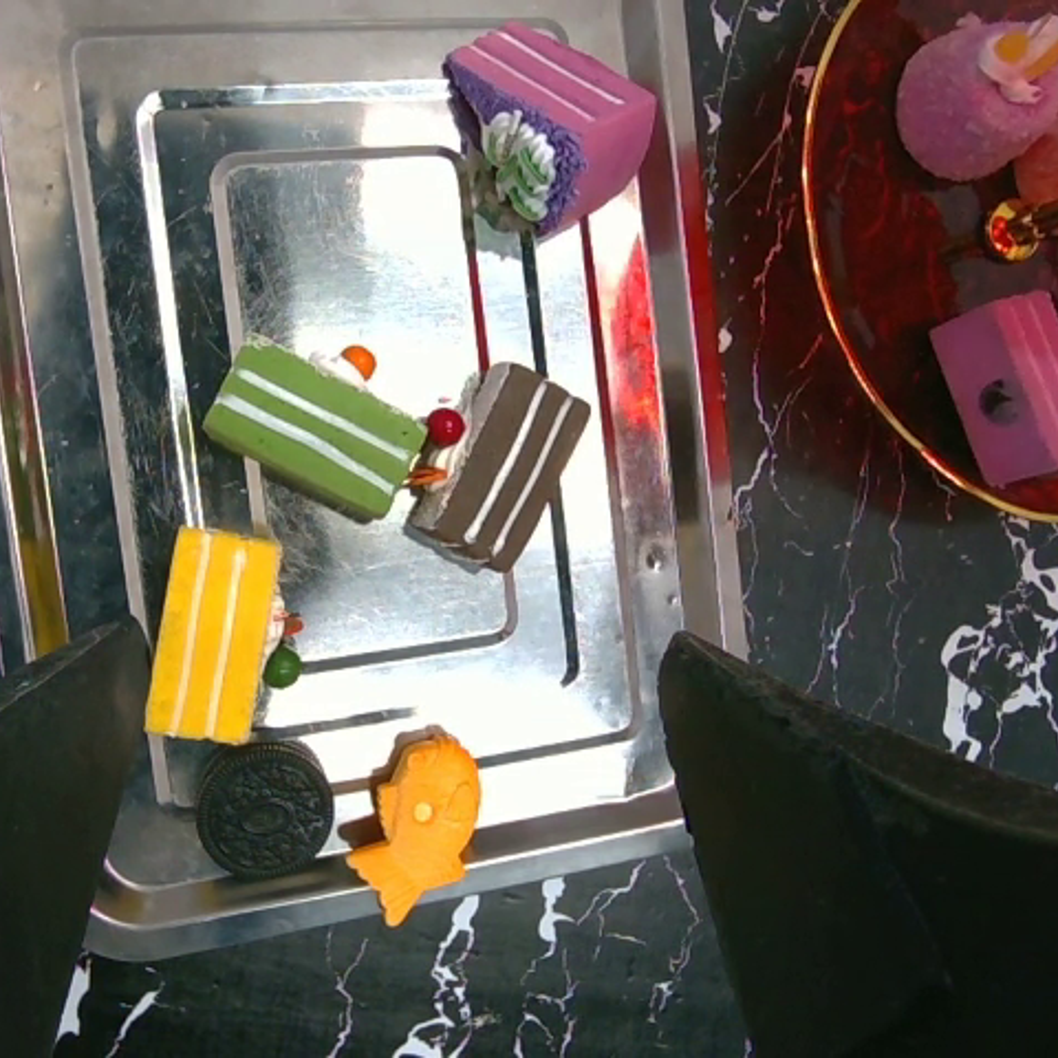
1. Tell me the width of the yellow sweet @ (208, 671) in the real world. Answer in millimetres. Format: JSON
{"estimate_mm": 31}
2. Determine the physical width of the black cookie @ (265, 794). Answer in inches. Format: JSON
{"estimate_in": 1.7}
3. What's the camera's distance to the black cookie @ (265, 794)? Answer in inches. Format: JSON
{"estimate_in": 11.2}
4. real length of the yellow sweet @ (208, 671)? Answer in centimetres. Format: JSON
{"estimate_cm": 6.3}
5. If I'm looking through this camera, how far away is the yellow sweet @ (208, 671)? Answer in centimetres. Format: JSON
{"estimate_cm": 26.5}
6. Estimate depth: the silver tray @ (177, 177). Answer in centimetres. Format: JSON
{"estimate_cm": 28.7}
